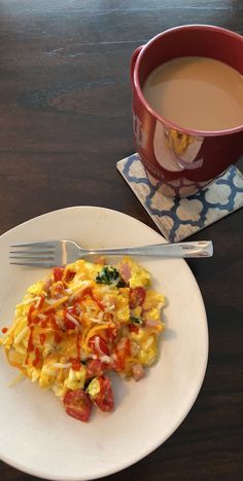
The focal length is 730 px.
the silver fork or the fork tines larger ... silver fork
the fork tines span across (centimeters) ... 2.1
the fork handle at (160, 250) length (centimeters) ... 12.2
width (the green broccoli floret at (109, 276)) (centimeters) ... 1.6
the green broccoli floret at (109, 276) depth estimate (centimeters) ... 68.3
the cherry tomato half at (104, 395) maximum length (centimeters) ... 3.0
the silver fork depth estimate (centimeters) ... 69.8
